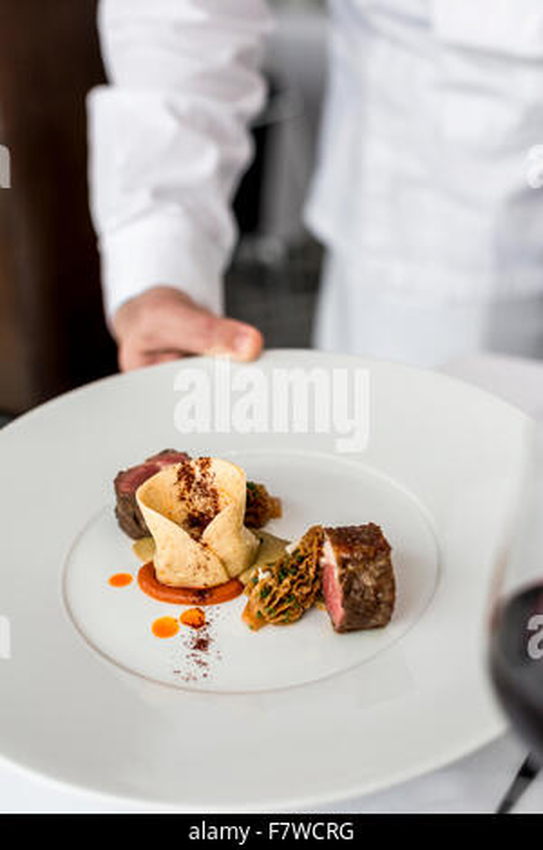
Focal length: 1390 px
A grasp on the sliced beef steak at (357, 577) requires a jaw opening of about 3.7 centimeters.
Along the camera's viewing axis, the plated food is 78.9 centimeters out.
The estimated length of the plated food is 16.5 centimeters.
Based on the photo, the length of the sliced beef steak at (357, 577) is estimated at 5.3 centimeters.
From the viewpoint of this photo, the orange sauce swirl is 76.8 centimeters away.
